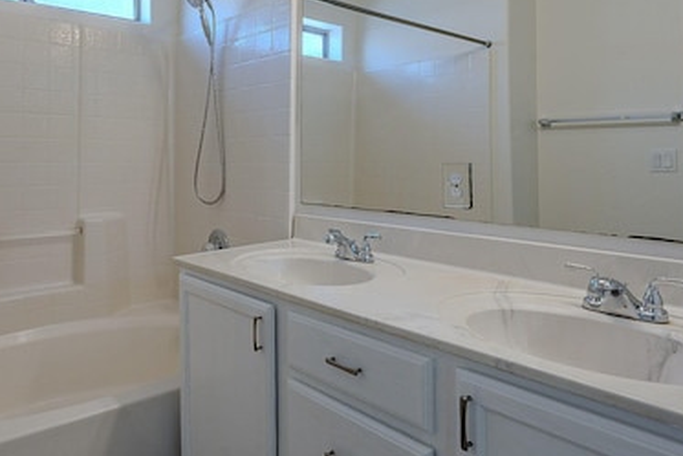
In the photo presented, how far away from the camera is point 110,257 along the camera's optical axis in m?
2.31

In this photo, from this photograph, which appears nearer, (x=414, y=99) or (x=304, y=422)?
(x=304, y=422)

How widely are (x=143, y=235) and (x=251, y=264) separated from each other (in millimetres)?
1243

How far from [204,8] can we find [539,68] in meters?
1.63

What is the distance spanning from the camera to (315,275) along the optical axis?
5.45 feet

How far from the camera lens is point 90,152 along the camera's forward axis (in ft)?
7.26

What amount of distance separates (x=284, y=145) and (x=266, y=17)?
58cm

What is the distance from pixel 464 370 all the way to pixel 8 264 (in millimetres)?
2048

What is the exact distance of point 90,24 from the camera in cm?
213

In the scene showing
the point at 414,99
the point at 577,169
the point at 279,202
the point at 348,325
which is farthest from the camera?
the point at 279,202

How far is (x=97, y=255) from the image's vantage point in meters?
2.25

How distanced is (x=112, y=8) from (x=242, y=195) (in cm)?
130

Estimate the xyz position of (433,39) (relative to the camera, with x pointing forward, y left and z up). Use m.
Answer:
(1.56, -0.29, 0.62)

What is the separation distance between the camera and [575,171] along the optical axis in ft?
4.32

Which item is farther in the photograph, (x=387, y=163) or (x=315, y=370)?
(x=387, y=163)

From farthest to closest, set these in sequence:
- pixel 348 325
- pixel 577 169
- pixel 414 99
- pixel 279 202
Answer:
pixel 279 202 > pixel 414 99 > pixel 577 169 > pixel 348 325

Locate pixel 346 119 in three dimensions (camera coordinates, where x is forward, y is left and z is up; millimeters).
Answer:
(1844, -10, 424)

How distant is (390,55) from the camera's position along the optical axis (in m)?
1.68

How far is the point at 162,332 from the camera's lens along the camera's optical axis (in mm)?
2296

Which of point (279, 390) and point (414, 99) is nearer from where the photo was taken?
point (279, 390)

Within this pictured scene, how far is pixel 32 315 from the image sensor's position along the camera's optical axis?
2.06 m

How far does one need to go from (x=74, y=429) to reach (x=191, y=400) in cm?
37

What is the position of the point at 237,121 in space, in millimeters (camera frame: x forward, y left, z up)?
(2178, 504, 507)
